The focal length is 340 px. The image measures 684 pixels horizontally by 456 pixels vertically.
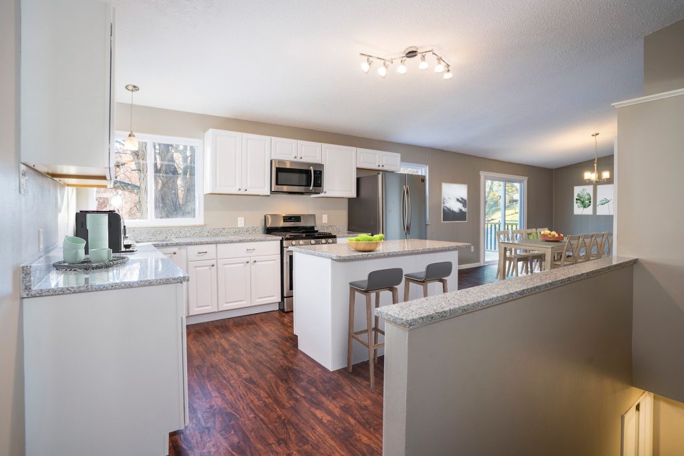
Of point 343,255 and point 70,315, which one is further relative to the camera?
point 343,255

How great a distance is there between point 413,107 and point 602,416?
3.55 meters

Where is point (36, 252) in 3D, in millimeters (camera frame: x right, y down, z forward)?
(-1518, 123, 1702)

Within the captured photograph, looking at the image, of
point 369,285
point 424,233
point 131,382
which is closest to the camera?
point 131,382

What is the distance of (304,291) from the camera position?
2.85 m

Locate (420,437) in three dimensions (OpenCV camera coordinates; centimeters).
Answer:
(26, 69, 112)

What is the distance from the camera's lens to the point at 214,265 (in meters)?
3.69

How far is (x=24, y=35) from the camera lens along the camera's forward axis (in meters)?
1.46

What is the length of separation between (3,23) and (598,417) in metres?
3.55

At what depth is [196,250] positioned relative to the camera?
3.59m

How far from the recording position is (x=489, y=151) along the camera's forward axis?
699cm

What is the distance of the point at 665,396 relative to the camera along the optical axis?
2469 mm

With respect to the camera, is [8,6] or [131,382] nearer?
[8,6]

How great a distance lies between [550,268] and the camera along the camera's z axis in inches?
187

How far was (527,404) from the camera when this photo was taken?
1.55 metres

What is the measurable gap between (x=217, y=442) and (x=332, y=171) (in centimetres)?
358

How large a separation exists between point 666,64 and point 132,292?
3.99 m

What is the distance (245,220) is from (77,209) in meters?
1.73

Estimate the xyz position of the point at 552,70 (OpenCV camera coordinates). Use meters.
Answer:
(2.15, -1.61, 3.50)

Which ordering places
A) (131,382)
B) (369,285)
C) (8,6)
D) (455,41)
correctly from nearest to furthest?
(8,6), (131,382), (369,285), (455,41)

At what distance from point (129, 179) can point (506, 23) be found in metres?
3.97

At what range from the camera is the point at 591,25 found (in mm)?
2672

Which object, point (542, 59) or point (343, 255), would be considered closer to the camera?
point (343, 255)
